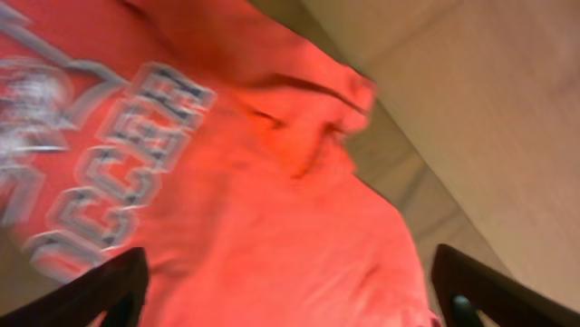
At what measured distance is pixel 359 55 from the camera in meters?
0.282

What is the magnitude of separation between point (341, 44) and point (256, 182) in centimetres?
15.1

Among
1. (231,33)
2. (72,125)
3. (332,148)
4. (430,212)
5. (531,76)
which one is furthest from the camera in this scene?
(531,76)

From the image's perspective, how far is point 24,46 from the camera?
0.660ft

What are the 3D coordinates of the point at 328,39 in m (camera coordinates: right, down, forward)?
(0.038, -0.114, 0.273)

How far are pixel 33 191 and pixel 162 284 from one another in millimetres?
113

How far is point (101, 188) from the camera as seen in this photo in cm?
21.9

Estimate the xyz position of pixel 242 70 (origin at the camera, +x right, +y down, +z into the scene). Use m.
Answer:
(-0.038, -0.078, 0.249)

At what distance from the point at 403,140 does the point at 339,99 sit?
8.1 centimetres

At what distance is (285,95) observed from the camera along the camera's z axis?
25.7 cm

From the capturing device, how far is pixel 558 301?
352 millimetres

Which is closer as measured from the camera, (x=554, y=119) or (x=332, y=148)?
(x=332, y=148)

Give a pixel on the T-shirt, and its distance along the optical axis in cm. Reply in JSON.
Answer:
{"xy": [271, 182], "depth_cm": 25.5}

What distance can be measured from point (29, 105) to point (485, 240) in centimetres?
43.5

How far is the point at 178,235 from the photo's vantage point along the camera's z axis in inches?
9.14

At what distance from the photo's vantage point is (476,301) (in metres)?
0.075

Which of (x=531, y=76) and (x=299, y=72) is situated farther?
(x=531, y=76)

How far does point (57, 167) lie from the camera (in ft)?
0.690
